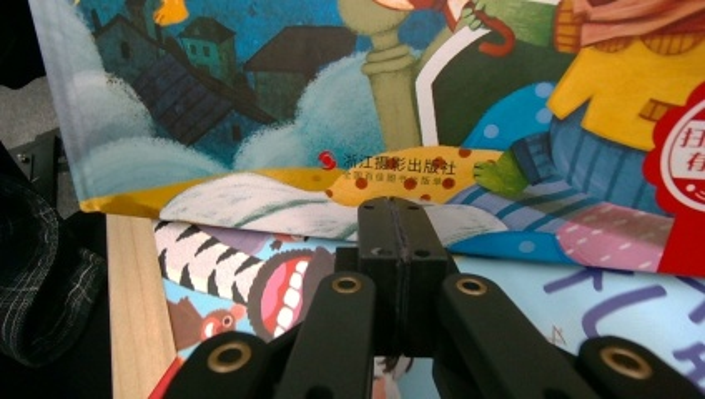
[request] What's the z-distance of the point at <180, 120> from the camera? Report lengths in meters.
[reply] about 0.14 metres
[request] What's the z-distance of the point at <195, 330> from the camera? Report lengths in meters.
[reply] about 0.14 metres
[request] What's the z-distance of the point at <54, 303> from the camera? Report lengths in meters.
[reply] about 0.21 metres
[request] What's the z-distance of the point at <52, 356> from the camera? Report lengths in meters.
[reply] about 0.21 metres
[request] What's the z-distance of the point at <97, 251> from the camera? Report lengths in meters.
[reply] about 0.23 metres
